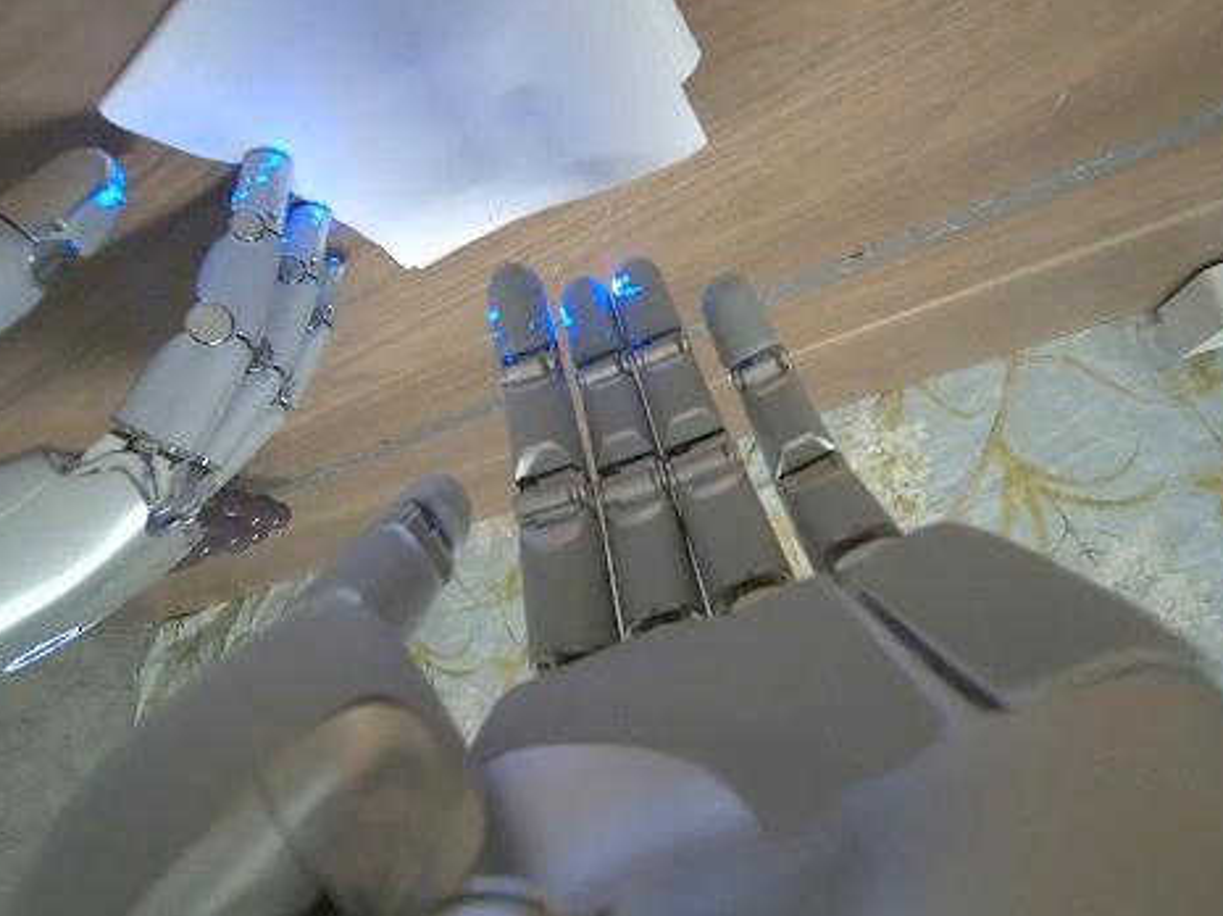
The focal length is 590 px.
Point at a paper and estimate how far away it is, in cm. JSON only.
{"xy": [464, 106], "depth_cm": 18.7}
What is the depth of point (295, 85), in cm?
17.1
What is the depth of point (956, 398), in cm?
53.7
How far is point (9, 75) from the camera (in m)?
0.156
